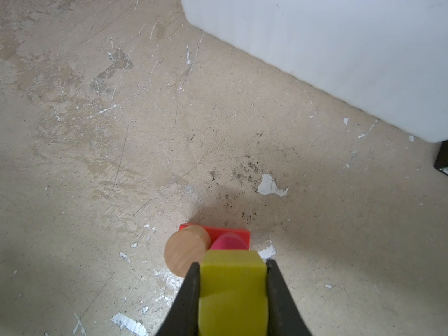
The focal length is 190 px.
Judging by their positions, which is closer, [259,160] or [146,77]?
[259,160]

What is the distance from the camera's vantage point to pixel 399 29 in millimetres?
120

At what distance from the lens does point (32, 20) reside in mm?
245

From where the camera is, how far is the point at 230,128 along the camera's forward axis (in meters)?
0.21

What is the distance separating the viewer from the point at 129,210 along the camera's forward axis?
0.637 ft

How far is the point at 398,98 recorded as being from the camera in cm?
16.3

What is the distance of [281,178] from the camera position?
0.641ft

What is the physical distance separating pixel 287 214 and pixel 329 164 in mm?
67

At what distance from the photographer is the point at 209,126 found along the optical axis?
0.686 ft

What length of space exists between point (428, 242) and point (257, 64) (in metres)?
0.25

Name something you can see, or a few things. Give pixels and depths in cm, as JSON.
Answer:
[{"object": "yellow block", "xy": [233, 285], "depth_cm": 8.1}]

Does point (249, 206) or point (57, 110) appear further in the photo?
point (57, 110)

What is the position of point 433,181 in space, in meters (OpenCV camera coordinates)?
(0.217, 0.013, 0.189)

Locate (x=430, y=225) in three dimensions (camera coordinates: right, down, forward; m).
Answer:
(0.204, 0.054, 0.181)

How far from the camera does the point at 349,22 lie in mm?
132

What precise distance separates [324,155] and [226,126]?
0.11 meters

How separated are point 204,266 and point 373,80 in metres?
0.19

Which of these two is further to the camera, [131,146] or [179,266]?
[131,146]
